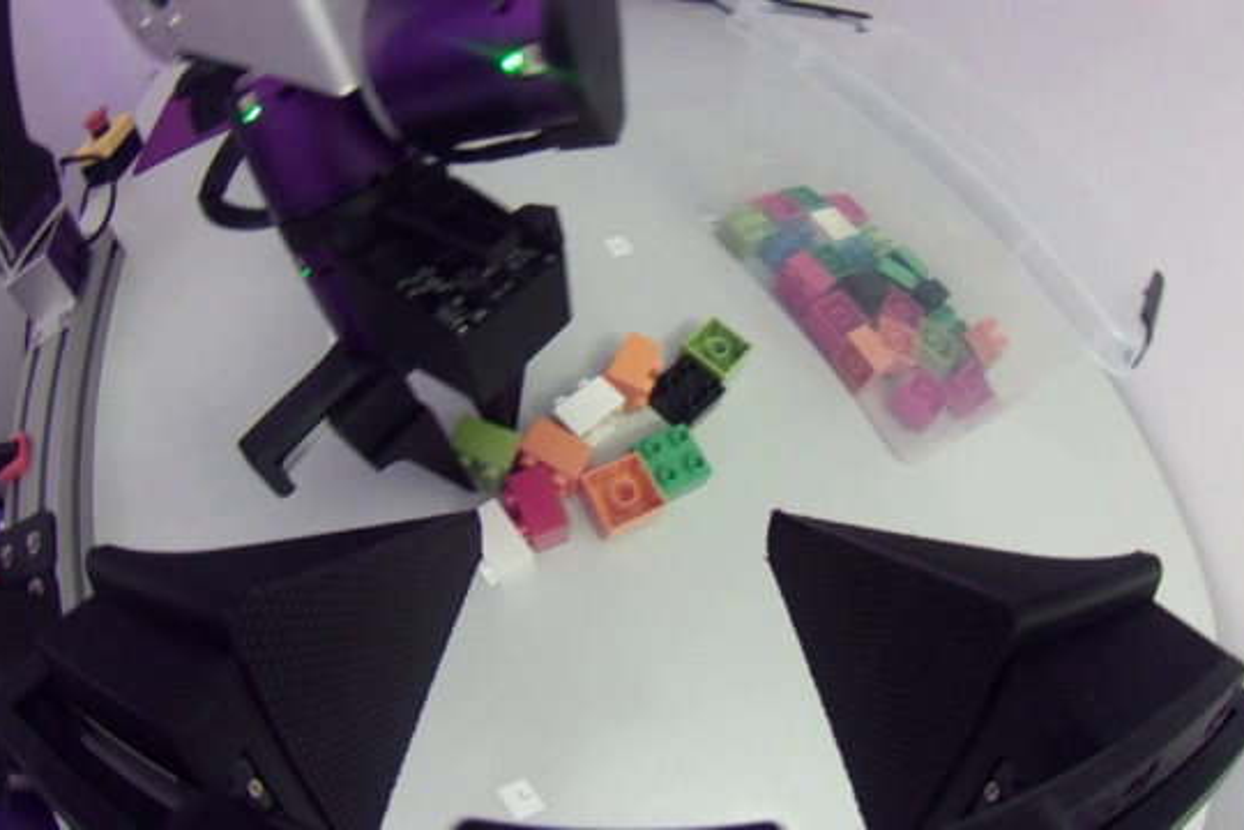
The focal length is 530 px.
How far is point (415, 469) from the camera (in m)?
0.259
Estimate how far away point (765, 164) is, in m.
0.300
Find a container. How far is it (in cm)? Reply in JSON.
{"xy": [869, 127], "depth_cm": 20.7}
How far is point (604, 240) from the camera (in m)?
0.365
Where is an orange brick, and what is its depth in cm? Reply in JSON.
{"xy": [618, 492], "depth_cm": 25.3}
